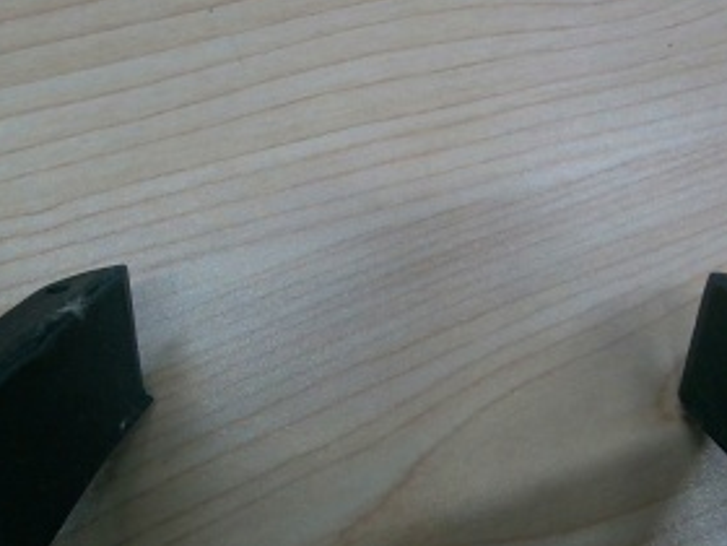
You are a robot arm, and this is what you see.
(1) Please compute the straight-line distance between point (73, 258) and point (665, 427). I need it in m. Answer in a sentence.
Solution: From point (73, 258) to point (665, 427) it is 0.114 m.
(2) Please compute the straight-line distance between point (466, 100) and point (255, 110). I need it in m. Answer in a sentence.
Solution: From point (466, 100) to point (255, 110) it is 0.046 m.
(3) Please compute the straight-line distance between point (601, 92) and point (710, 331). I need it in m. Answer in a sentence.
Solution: From point (601, 92) to point (710, 331) it is 0.068 m.
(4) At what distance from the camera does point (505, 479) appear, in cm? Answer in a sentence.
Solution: Relative to the camera, point (505, 479) sits at a depth of 9.5 cm.
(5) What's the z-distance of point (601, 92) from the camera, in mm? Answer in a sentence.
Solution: From where the picture was taken, point (601, 92) is about 126 mm away.
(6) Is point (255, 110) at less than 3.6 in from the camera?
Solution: No
